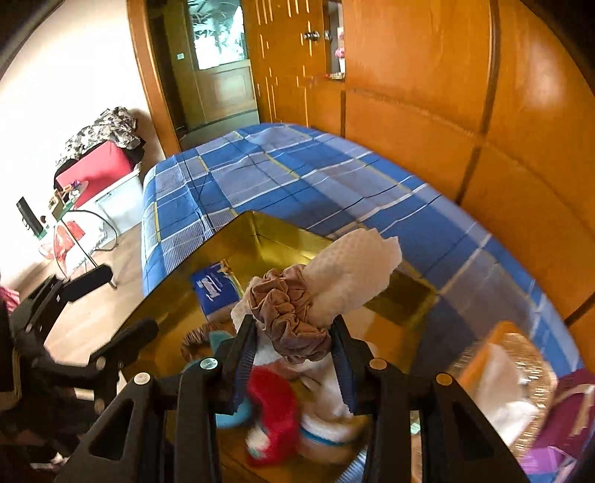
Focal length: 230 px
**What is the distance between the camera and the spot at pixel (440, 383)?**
Approximately 6.2 cm

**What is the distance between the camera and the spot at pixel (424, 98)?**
Approximately 31.5 cm

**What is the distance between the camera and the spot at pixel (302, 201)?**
Approximately 40.5 cm

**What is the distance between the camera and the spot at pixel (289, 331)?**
Approximately 10.2 cm

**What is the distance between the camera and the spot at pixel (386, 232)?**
Approximately 33.6 cm

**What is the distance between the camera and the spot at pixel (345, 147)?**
Approximately 54.0 cm

